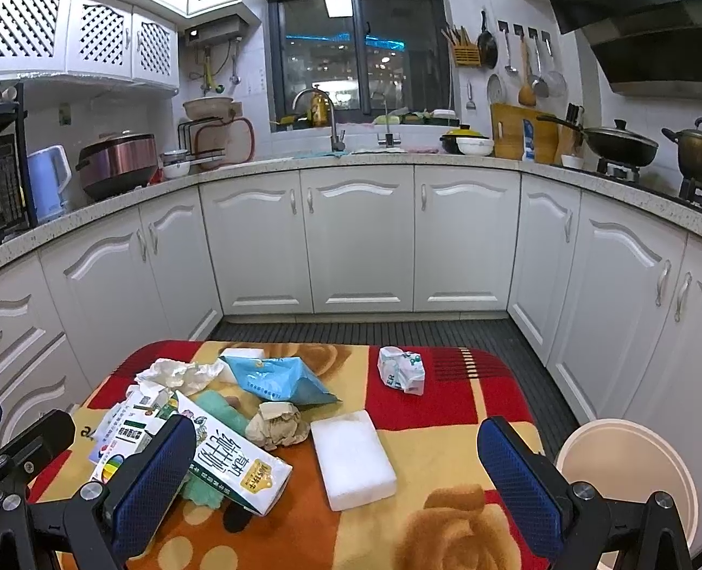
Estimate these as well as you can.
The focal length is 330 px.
- deeper object, point <373, 239> vs point <401, 485>: point <373, 239>
- range to point <167, 82> (feet): 4.0
- point <363, 253> distance from viewpoint (feet): 4.7
- more distant of point <236, 185> / point <185, 501>: point <236, 185>
- point <535, 334> z distance from camera (feet): 3.8
